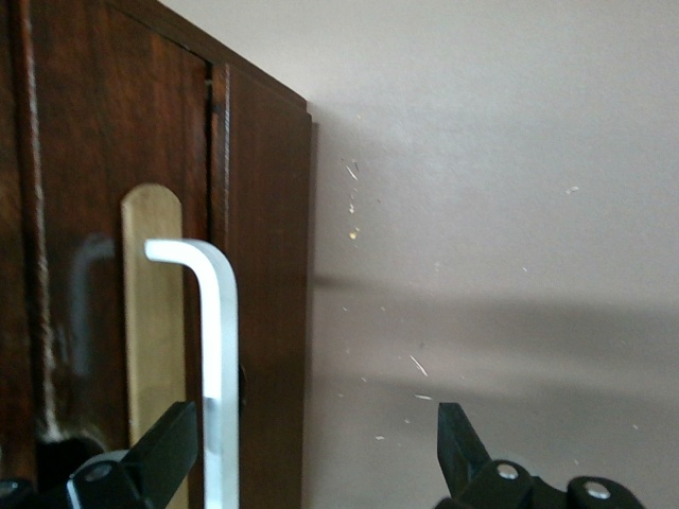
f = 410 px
From the look of it, the point at (129,90) is 143 millimeters from the camera.
The 3D distance between the point at (129,90) and the point at (375,293) comes to 196 millimeters.
The point at (376,355) is at a depth of 295 millimeters.
The vector from the point at (475,25) to the point at (573,382) has a length of 232 millimeters.
The distance between the lens and the point at (573,382) is 257 millimeters.
From the look of it, the point at (475,25) is 254 millimeters from the camera.
The point at (473,161) sits 263 millimeters from the camera.
